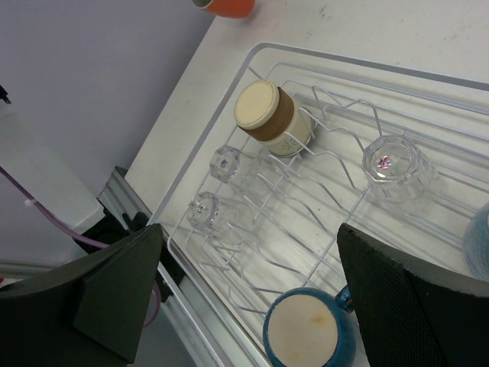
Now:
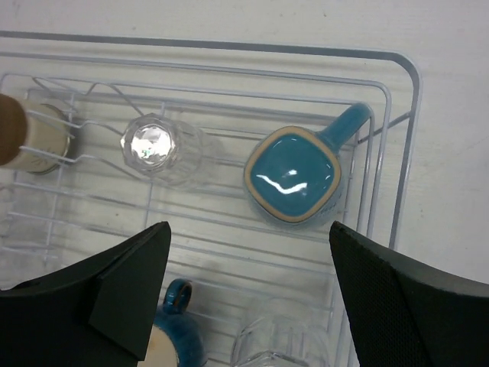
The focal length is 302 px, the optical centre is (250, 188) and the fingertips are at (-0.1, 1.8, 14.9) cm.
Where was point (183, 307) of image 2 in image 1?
[350, 310]
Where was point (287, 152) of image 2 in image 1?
out of view
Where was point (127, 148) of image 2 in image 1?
[369, 157]
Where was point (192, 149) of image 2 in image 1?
[422, 178]
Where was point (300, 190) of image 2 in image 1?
out of view
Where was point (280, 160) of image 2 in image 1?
out of view
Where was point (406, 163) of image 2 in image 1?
out of view
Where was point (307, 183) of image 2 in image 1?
out of view
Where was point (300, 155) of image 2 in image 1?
out of view
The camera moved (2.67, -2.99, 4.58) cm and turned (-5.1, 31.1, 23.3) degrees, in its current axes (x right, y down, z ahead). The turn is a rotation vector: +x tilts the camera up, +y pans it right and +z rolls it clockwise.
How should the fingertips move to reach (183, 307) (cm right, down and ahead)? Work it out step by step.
Same point in image 1: (350, 310)
Lens distortion: small
Without the rotation = (350, 310) rotated by (5.1, -31.1, -23.3) degrees = (217, 261)
Parallax in y = 261 - 307 = -46 px
Pixels from centre = 261 - 188 = 73 px
Depth = (focal length × move down - pixels from centre × move ahead) / parallax = (302 × (-2.99) - 73 × 4.58) / (-46) = (-902.98 - 334.34) / (-46) = -1237.32 / (-46) = 26.9 cm
Right of the camera ≈ -6.0 cm
Down from the camera ≈ 10.8 cm
Offset = (right, down, depth) - fingertips = (-6.0, 10.8, 26.9) - (-0.1, 1.8, 14.9) = (-5.9, 9.0, 12.0) cm
Between the fingers? no
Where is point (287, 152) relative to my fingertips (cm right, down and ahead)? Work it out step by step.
Same point in image 1: out of view, so can't triangulate
Depth ≈ 17.0 cm
Right of the camera = (x - centre x) × depth / focal length = (287 - 250) × 17.0 / 302 = 2.1 cm
Down from the camera = (y - centre y) × depth / focal length = (152 - 188) × 17.0 / 302 = -2.0 cm
Offset = (right, down, depth) - fingertips = (2.1, -2.0, 17.0) - (-0.1, 1.8, 14.9) = (2.2, -3.8, 2.1) cm
Between the fingers? no
